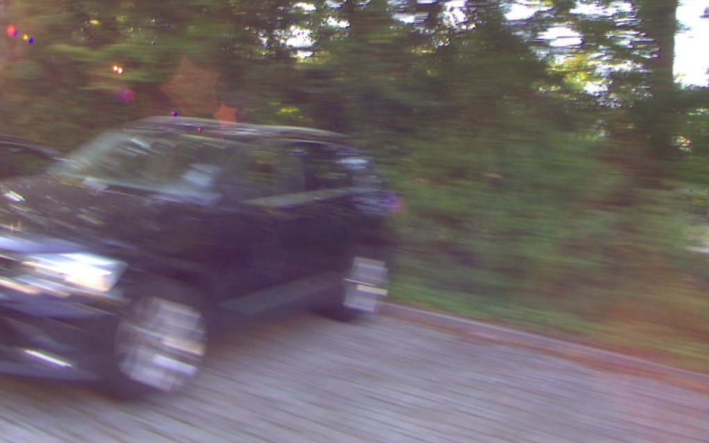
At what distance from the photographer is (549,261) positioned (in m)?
7.07

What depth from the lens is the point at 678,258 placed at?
7.10 m

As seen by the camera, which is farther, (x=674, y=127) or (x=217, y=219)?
(x=674, y=127)

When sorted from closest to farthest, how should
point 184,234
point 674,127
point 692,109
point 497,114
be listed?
point 184,234
point 692,109
point 497,114
point 674,127

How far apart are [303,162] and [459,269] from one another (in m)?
2.57

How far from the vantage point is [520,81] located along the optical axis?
25.6ft

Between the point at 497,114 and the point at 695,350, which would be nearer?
the point at 695,350

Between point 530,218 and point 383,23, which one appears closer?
point 530,218

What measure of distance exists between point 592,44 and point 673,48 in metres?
2.83

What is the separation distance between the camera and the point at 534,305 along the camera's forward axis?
6.84 meters

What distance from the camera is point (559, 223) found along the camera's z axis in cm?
764

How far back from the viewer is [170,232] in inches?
149

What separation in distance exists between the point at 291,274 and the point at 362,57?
2444 mm

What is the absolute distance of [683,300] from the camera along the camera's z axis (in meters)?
6.23

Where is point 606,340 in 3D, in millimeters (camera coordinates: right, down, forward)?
(2136, 969, 6256)

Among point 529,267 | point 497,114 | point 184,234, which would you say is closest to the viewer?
point 184,234

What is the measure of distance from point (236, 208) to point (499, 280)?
358 cm

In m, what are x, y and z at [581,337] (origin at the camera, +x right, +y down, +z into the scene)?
(1.95, 0.96, 6.34)

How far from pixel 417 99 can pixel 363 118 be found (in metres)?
0.83

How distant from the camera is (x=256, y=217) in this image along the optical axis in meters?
4.55

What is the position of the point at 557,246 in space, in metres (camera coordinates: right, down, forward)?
(2.01, 0.23, 7.20)

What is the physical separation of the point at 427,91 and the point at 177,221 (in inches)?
223

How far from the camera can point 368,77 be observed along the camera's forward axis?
26.1ft
